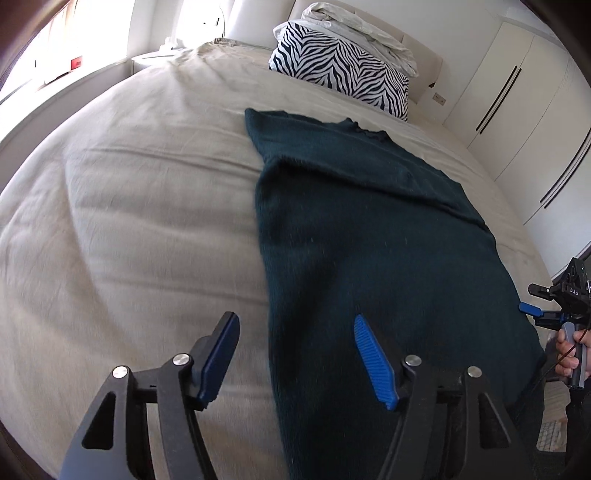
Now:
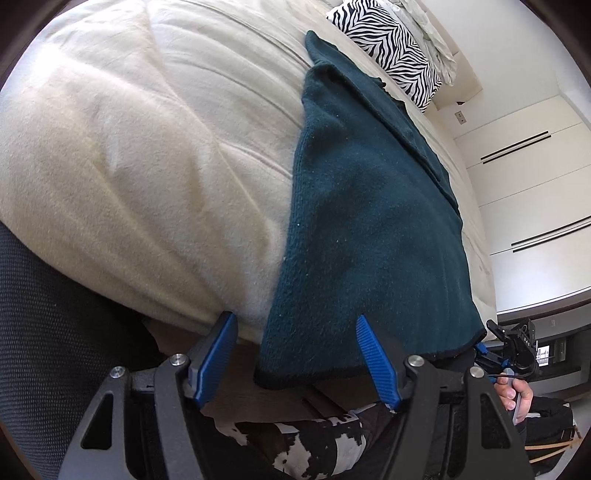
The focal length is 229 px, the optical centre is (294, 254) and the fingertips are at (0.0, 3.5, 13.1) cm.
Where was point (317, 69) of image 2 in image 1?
[265, 177]
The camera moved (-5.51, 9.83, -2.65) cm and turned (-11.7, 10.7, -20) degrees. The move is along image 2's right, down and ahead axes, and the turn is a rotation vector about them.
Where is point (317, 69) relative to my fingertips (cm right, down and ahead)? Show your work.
Same point in image 1: (265, 177)
Lens distortion: too large to triangulate
Depth by eye: about 20.1 cm
Right of the camera: about 2.7 cm
Down from the camera: about -21.7 cm
Offset = (right, down, depth) - fingertips = (2.7, -21.7, 20.1) - (0.0, 3.5, 13.1) = (2.7, -25.2, 7.0) cm
Between the fingers? no
